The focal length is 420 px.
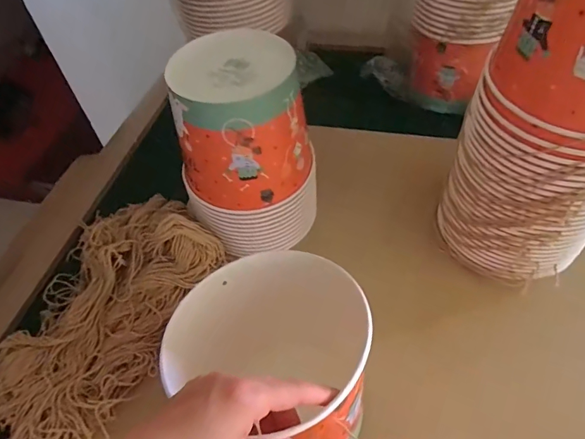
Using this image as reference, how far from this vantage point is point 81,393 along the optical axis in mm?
425

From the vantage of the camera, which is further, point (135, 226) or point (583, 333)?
point (135, 226)

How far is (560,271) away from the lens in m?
0.47

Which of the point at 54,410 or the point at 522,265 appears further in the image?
the point at 522,265

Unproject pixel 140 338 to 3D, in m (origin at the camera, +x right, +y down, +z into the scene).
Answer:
(-0.166, 0.130, 0.454)

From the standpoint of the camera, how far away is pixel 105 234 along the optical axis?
506mm

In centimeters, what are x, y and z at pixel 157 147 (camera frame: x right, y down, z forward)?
(-24.5, -13.0, 76.2)

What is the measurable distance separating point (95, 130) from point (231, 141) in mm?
1161

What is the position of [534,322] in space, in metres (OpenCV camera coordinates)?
(0.259, 0.111, 0.456)

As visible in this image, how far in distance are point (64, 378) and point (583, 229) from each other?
552mm

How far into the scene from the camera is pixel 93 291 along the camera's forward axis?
45.8 centimetres

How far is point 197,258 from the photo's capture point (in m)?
0.48

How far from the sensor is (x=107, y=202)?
670 mm

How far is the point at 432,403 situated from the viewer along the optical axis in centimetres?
44.8

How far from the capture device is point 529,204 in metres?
0.40

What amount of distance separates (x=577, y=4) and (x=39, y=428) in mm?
572

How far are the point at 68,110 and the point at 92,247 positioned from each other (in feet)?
2.99

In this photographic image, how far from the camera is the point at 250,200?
470 millimetres

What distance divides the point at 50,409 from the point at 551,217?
0.52 metres

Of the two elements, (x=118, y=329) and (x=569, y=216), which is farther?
(x=118, y=329)

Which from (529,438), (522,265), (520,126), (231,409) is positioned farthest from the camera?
(522,265)

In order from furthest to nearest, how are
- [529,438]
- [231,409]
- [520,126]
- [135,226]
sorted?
[135,226] → [529,438] → [520,126] → [231,409]
